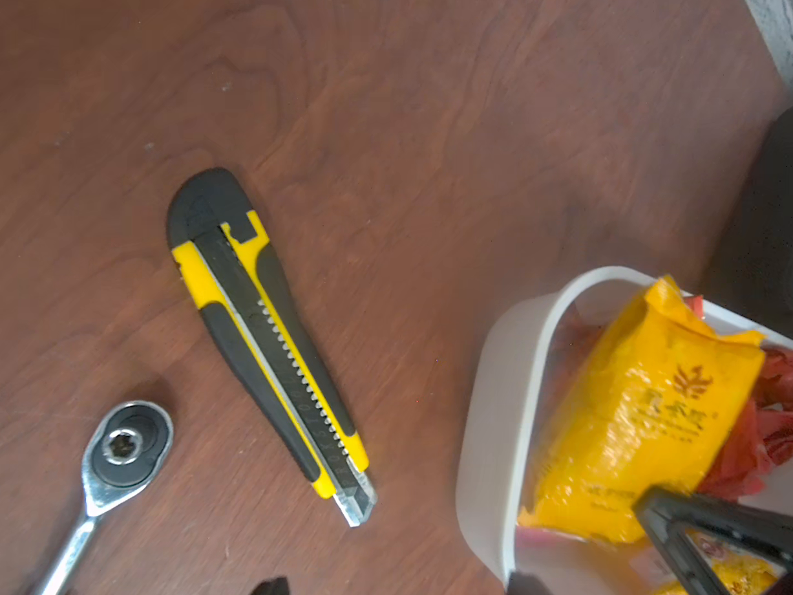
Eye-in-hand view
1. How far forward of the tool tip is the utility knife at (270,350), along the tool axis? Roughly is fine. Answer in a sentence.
The axial distance from the jaws to the utility knife at (270,350) is 11 cm.
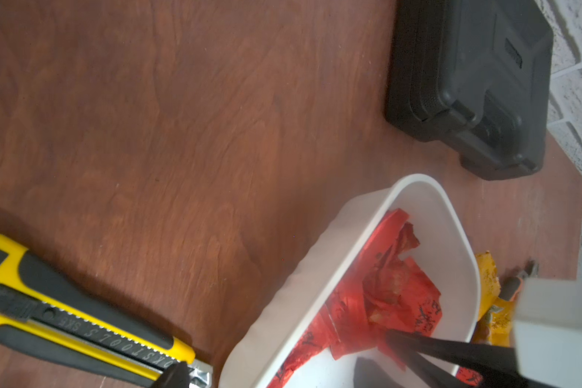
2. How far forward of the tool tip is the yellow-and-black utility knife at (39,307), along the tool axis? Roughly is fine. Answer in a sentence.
The axial distance from the jaws to the yellow-and-black utility knife at (39,307) is 3 cm.
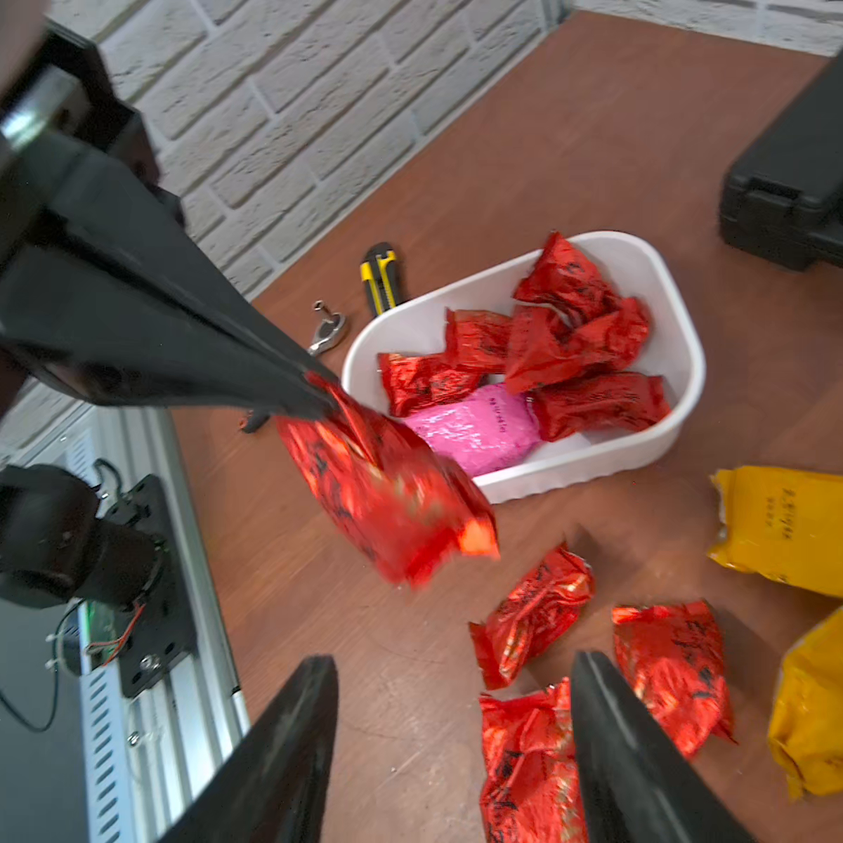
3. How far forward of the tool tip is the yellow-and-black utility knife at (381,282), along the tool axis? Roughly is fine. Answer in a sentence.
The axial distance from the jaws to the yellow-and-black utility knife at (381,282) is 44 cm.
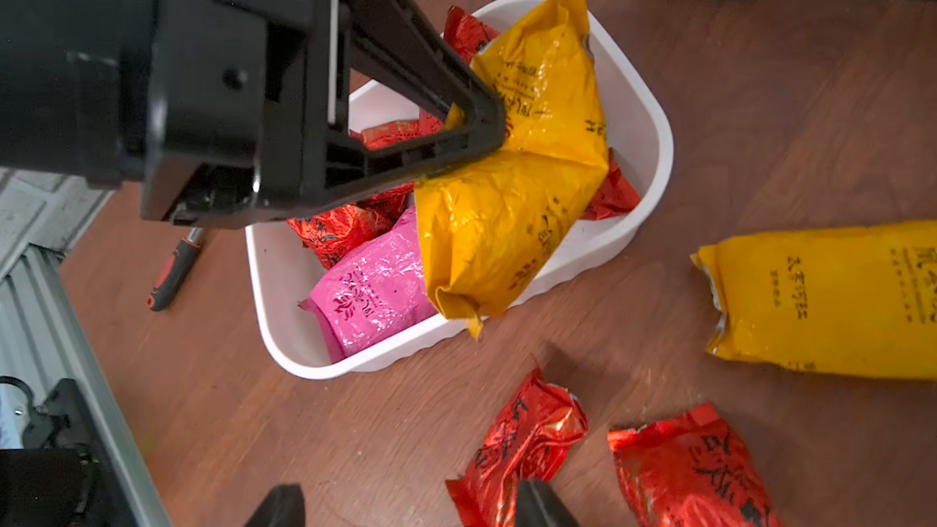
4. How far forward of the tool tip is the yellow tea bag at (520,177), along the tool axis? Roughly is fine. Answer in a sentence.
The axial distance from the jaws to the yellow tea bag at (520,177) is 7 cm.
